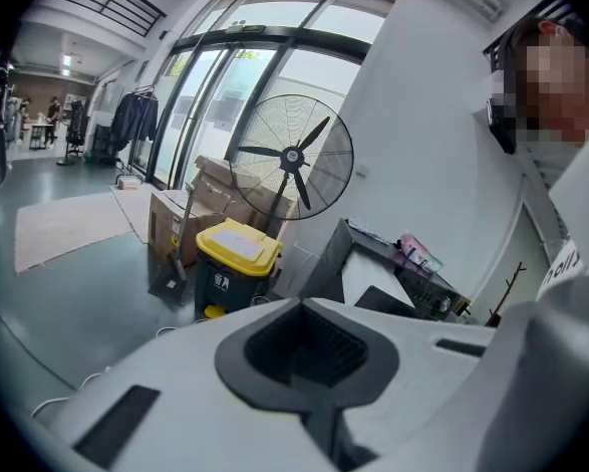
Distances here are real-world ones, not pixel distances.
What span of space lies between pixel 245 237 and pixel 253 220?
1.14 metres

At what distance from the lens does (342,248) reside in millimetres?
571

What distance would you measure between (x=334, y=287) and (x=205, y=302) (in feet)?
2.50

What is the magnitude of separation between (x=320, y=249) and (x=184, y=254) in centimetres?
106.3

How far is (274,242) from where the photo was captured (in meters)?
0.92

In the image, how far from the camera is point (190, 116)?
4.754 feet

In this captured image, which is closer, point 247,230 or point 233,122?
point 247,230

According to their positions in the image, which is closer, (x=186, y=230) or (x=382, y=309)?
(x=382, y=309)

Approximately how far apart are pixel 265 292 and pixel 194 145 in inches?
80.32

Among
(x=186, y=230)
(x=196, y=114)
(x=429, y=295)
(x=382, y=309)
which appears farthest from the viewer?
(x=196, y=114)

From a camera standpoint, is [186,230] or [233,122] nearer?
[186,230]

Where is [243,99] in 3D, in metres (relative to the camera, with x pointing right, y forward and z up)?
(-0.619, 1.338, 1.579)

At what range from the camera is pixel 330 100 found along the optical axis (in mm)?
1195

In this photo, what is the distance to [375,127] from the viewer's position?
924mm

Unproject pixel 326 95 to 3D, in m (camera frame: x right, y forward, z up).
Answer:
(0.323, 1.185, 1.454)

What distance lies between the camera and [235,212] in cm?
126.3

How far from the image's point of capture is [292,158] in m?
0.79

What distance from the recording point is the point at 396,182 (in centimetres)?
100.8

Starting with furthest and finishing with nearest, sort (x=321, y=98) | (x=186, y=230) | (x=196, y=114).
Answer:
(x=196, y=114), (x=321, y=98), (x=186, y=230)

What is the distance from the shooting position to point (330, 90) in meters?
1.16

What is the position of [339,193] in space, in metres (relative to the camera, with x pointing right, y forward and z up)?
(0.289, 0.916, 0.273)

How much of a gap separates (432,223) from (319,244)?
102.7 cm

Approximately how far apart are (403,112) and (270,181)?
1224 mm
